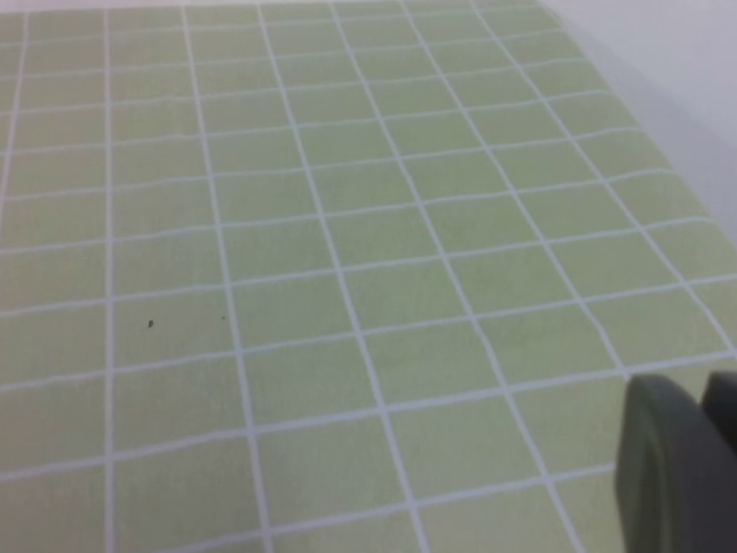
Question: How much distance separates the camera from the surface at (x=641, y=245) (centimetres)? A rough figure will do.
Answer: 37 cm

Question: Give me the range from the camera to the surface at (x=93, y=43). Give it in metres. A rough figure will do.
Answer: 0.49 m

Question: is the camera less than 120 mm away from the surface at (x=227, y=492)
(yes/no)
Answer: no

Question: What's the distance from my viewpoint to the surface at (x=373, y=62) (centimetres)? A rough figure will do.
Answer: 49 cm

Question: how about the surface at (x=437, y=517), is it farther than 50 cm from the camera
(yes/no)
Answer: no

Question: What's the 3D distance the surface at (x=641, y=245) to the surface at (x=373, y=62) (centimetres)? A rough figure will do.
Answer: 20 cm

